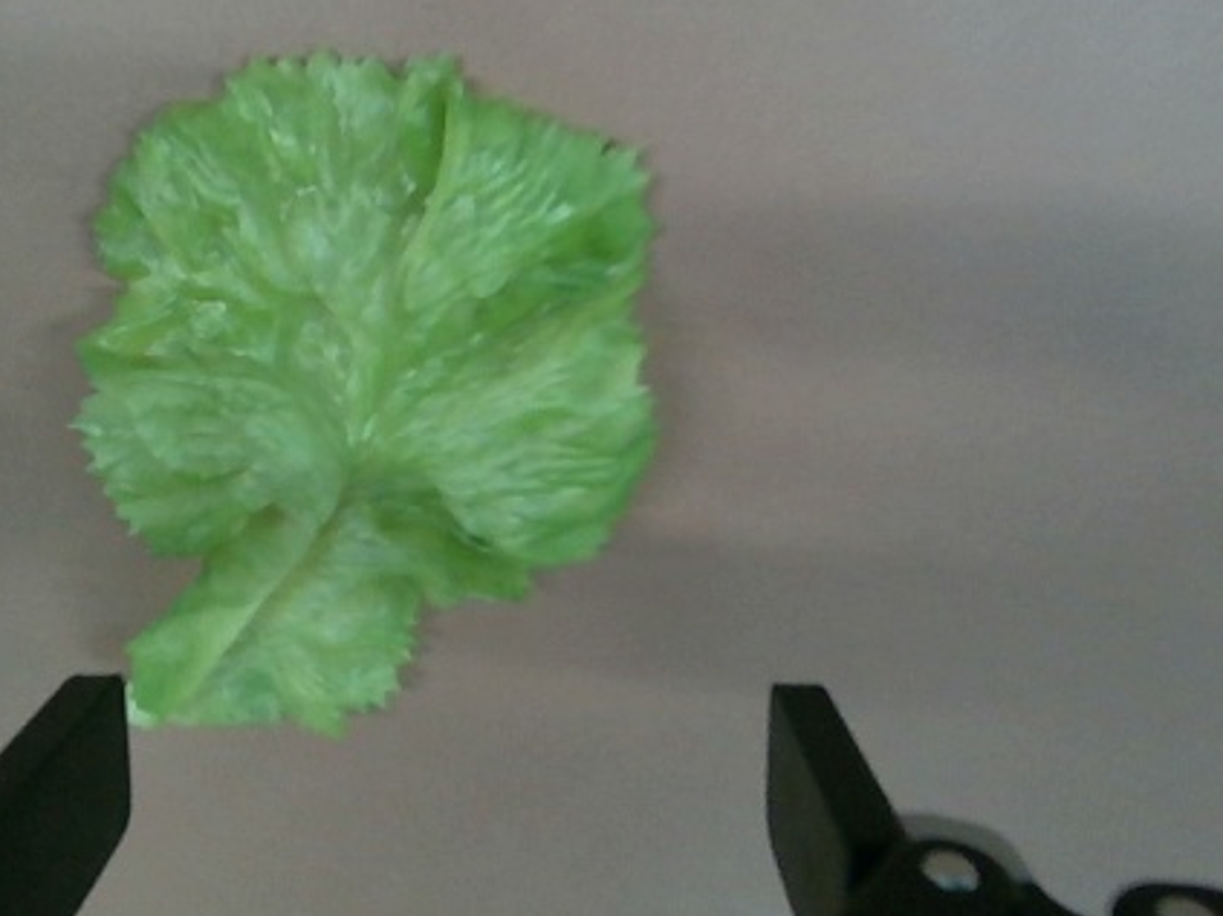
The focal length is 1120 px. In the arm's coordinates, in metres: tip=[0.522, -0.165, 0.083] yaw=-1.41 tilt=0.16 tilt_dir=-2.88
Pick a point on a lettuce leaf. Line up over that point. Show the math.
Lettuce leaf: pixel (371, 400)
Where the gripper would land: (468, 500)
Gap right in the image ≈ -0.020 m
Gap up in the image ≈ 0.021 m
Image right, in the arm's axes = (cos(yaw), sin(yaw)) = (cos(-1.41), sin(-1.41)) = (0.160, -0.987)
Image up, in the arm's axes = (-sin(yaw), cos(yaw)) = (0.987, 0.160)
Move = gap right × image right + gap up × image up = -0.020 × (0.160, -0.987) + 0.021 × (0.987, 0.160) = (0.018, 0.023) m
New position = tip + move = (0.522, -0.165) + (0.018, 0.023) = (0.540, -0.142) m
Distance to move = √(0.018² + 0.023²) = 0.029 m
Lined up before the move (within 0.02 m)? 0.029 ≥ 0.02, so no
